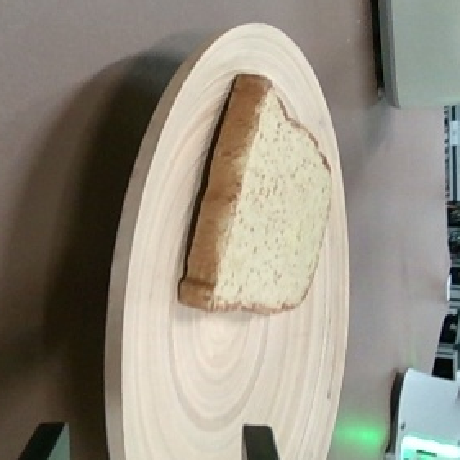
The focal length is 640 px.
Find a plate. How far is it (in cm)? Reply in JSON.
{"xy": [223, 416], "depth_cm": 35.6}
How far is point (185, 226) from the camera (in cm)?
30.8
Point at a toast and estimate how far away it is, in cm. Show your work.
Location: (264, 211)
Endpoints: (239, 310), (285, 109)
Span in the image = sqrt((285 - 239)^2 + (310 - 109)^2) = 206 px
True span ≈ 10.8 cm
Distance from the camera = focal length * true span / span in the image = 640 * 10.8 / 206 = 33.6 cm
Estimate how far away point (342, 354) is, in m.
0.466
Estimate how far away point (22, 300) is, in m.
0.235
